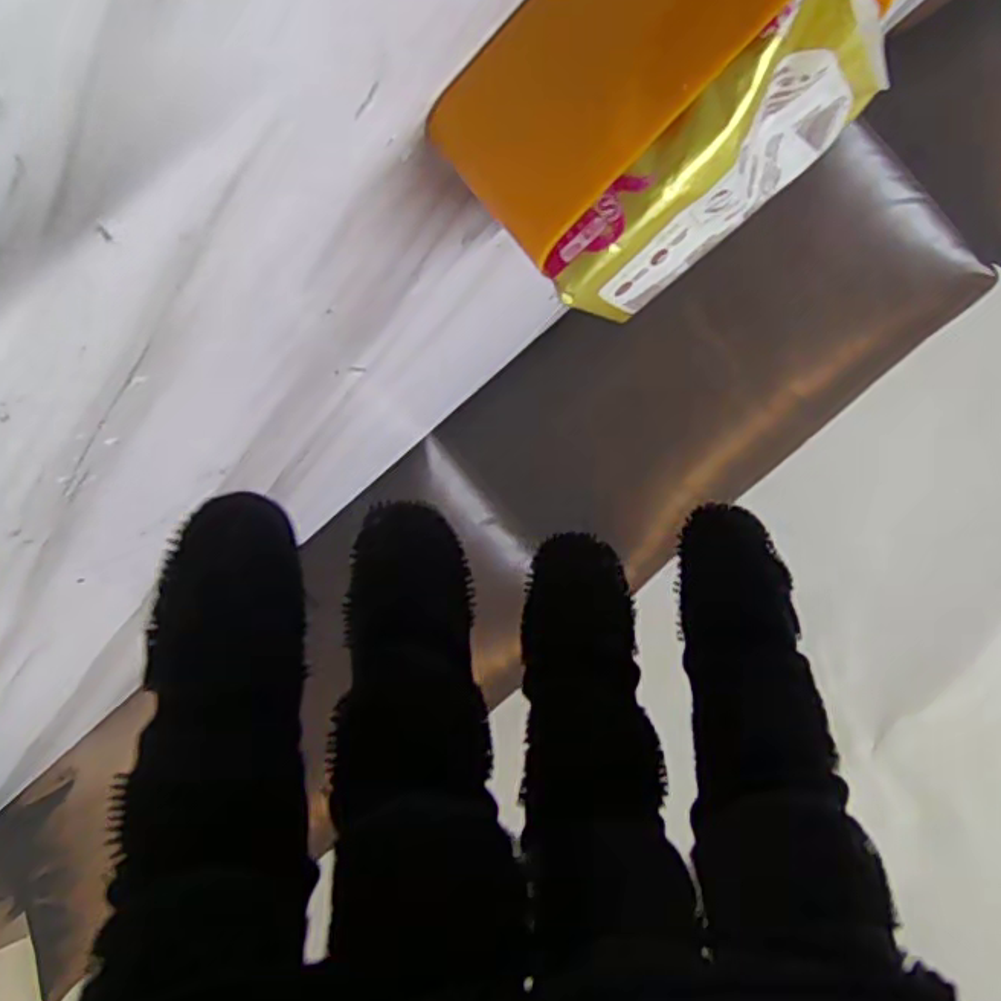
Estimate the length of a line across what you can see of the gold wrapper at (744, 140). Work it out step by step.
Physical size ≈ 13.4 cm
Opposite edges: (582, 309), (876, 3)
Size in the image = √((876 − 582)² + (309 − 3)²) = 424 px
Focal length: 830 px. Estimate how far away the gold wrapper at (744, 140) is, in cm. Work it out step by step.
Depth = focal length × physical size / size in the image = 830 × 13.4 / 424 = 26.2 cm
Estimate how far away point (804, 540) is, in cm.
58.6
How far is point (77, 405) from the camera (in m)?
0.254
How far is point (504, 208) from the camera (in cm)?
27.1
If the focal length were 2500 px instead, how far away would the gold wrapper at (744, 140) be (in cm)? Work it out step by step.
Depth = focal length × physical size / size in the image = 2500 × 13.4 / 424 = 79.0 cm
